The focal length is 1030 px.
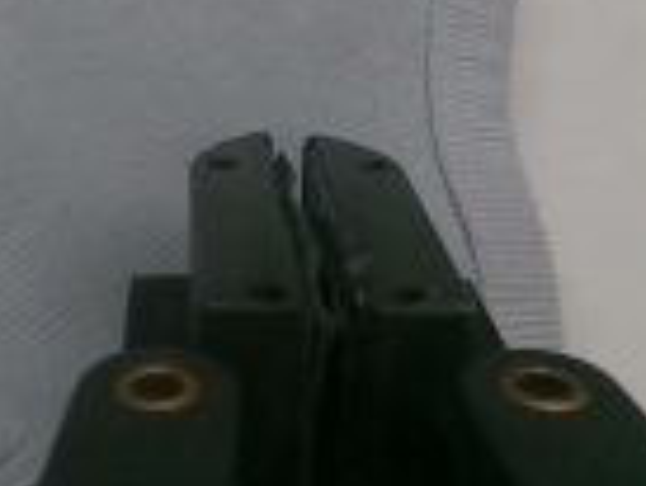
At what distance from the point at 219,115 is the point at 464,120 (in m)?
0.034

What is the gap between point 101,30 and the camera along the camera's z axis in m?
0.110

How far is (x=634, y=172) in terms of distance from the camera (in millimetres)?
154

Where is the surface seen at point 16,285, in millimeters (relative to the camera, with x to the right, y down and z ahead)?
(-29, 4, 95)

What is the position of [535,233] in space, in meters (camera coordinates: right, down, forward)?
(0.025, -0.001, 0.128)

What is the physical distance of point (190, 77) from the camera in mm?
113

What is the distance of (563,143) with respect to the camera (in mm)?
152

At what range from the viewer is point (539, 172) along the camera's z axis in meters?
0.148

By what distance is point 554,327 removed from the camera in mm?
118

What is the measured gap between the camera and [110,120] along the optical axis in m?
0.105

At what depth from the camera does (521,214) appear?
0.127 meters

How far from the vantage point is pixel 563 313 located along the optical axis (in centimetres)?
13.2

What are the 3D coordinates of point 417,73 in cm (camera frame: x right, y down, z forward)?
(1.2, -2.2, 13.1)
